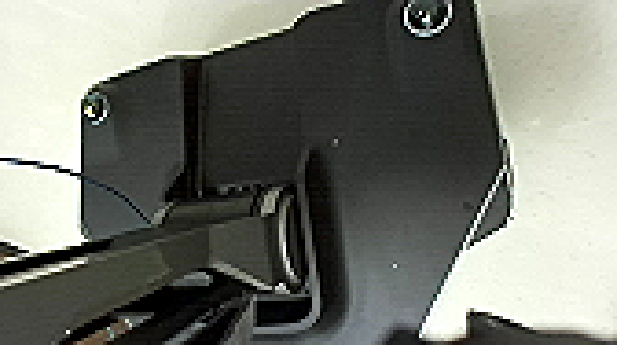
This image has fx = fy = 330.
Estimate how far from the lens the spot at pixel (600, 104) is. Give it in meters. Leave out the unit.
0.560

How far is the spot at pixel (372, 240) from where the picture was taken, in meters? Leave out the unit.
0.385

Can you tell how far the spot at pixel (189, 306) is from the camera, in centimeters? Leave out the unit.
26.1

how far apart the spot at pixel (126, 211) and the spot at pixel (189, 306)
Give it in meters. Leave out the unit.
0.337

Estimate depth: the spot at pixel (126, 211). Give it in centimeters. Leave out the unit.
53.1

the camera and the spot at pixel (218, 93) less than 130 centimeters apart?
Yes

